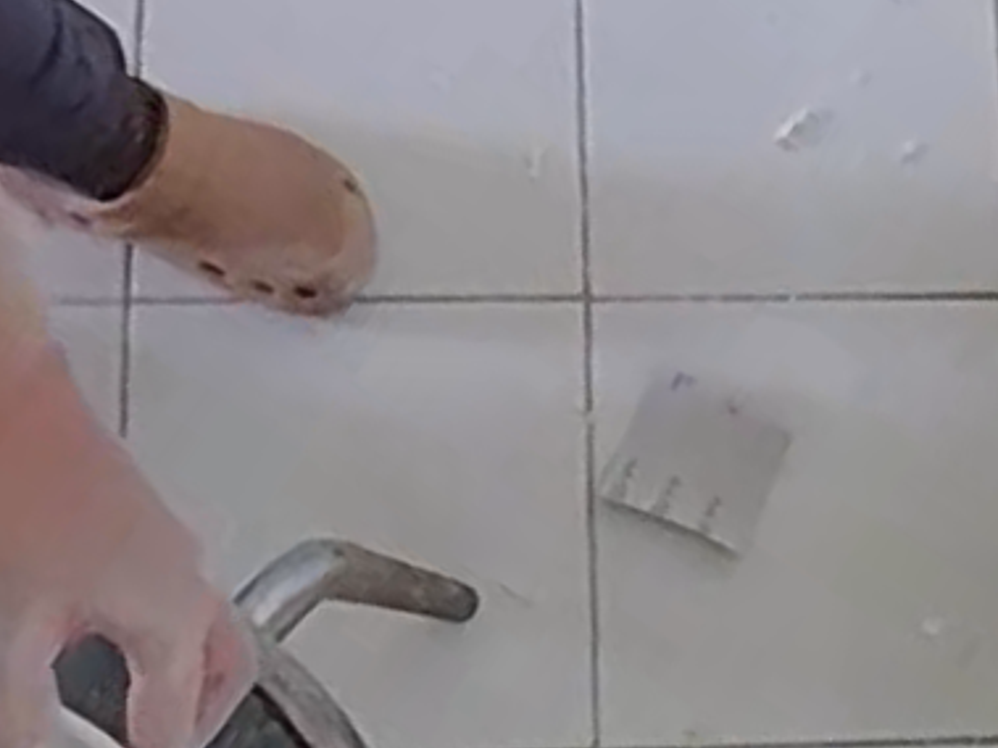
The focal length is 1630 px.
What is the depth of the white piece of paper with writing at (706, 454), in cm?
108.4
